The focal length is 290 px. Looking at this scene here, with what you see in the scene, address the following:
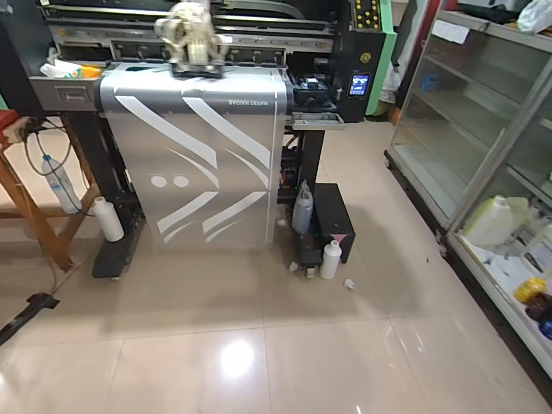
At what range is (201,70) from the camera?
3.296ft

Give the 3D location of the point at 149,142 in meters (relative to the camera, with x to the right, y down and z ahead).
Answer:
(-0.464, -0.238, 1.056)

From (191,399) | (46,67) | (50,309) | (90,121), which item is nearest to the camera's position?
(46,67)

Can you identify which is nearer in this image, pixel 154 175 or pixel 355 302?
pixel 154 175

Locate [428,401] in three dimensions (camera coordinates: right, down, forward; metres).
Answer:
(0.630, 0.803, 1.188)

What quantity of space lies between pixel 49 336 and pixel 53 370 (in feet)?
0.505

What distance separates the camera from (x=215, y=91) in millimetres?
955

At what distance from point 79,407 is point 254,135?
4.003 feet

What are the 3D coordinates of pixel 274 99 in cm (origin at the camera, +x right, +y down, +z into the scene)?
(-0.6, -36.9, 98.8)

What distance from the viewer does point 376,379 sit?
1.288 m

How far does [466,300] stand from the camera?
5.306 ft

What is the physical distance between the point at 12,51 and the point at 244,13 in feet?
2.526

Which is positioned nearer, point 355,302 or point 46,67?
point 46,67

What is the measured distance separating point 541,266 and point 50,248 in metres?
2.390

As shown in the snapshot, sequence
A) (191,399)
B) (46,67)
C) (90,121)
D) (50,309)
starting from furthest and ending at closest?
(50,309)
(90,121)
(191,399)
(46,67)

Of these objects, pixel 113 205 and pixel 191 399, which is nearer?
pixel 191 399

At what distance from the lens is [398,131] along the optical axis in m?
2.371

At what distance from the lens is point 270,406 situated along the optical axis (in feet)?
3.647

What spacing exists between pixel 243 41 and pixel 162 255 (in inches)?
45.37

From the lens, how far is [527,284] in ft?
4.368

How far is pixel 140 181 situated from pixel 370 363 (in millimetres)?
1294

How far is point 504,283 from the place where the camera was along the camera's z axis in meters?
1.495

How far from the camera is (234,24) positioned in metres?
1.121
